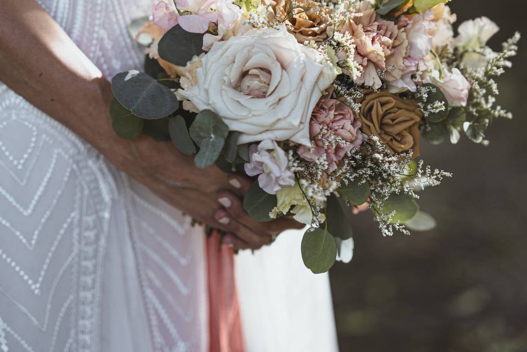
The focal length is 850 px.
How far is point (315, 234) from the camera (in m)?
0.660
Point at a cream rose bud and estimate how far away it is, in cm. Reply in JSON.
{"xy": [261, 84], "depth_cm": 62.6}
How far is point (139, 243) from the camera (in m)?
0.747
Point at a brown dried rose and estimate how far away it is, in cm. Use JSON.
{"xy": [391, 121], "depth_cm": 66.7}
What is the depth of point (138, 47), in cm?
74.7
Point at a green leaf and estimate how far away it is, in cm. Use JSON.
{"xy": [144, 95], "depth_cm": 65.2}
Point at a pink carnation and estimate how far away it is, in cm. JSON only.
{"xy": [330, 128], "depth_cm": 63.6}
